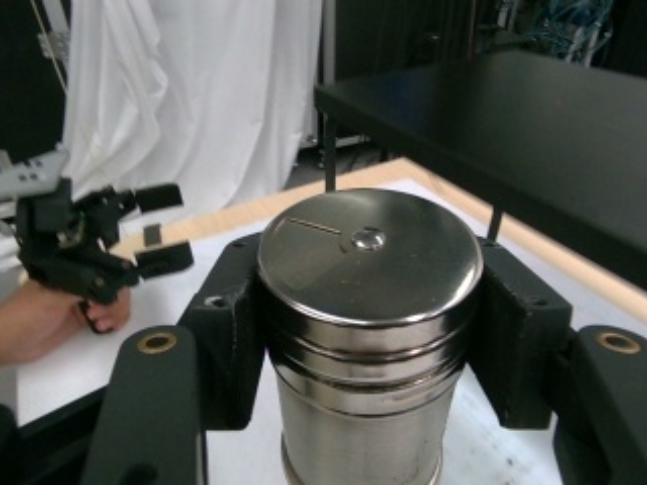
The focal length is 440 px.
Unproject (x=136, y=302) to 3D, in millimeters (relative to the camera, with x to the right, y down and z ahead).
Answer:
(-187, 60, 437)

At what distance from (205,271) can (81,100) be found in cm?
131.9

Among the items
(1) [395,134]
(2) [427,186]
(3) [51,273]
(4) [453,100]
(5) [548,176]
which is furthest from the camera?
(2) [427,186]

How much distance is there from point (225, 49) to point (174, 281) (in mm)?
1420

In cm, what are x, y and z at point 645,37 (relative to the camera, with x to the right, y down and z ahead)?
(137.4, -87.6, 187.0)

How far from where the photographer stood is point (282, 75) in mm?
1743

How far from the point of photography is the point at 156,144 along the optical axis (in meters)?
1.679

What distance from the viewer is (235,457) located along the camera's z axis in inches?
12.08

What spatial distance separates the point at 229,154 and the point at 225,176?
3.64 inches

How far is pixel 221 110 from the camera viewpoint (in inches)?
67.77

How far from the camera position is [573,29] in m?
1.933

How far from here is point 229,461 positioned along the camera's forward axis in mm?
304

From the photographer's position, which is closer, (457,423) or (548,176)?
(548,176)

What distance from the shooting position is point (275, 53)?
1701mm

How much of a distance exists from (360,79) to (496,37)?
1.868 m

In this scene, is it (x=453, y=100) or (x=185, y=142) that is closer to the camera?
(x=453, y=100)

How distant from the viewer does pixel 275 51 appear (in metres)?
1.698
